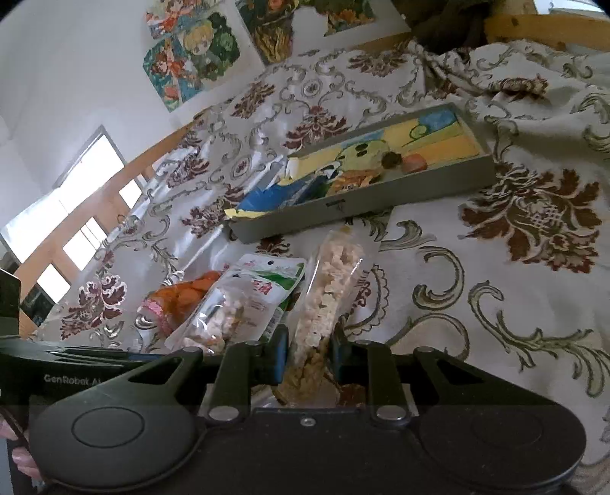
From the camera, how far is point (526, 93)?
0.874ft

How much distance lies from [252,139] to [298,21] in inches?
28.71

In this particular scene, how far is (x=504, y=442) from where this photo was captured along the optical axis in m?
0.039

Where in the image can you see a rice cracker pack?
(324, 301)

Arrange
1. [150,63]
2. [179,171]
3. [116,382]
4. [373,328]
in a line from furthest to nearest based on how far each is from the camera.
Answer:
[150,63], [179,171], [373,328], [116,382]

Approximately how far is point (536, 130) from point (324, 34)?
1.083 m

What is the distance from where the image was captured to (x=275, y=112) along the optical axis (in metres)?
0.696

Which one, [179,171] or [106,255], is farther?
[179,171]

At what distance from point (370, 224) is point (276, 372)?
0.256 m

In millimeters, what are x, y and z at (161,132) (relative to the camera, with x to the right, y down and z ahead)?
(-790, -703, 1277)

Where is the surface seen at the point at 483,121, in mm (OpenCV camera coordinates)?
(238, -193, 300)

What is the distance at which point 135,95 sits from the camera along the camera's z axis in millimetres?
1127

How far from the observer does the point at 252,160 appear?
0.653m

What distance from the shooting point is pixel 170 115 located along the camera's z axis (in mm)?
1210

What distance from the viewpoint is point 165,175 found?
2.446ft

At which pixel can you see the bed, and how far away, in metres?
[496,289], 0.178 metres

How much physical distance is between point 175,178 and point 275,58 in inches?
30.31

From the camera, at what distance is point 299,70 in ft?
2.380

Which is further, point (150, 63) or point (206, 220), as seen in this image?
point (150, 63)
